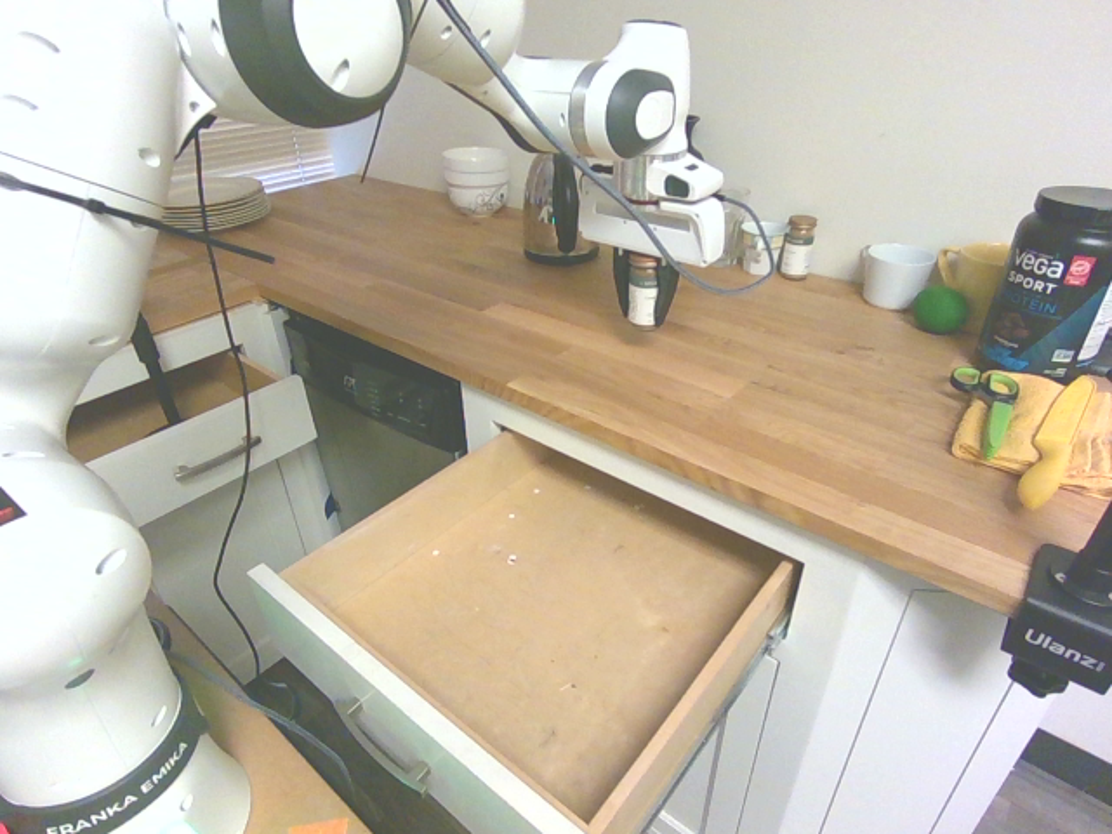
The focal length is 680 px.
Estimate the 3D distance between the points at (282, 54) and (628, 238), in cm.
56.6
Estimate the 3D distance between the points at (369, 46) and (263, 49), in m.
0.053
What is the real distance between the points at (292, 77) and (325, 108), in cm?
2.4
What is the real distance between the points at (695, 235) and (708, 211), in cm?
3.3
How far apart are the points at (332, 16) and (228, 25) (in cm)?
5.3
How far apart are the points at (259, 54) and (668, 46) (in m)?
0.490
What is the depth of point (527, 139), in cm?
74.4
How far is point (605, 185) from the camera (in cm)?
84.5
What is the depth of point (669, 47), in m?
0.704
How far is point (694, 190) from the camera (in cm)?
75.0
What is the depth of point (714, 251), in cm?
79.0
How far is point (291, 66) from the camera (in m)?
0.343
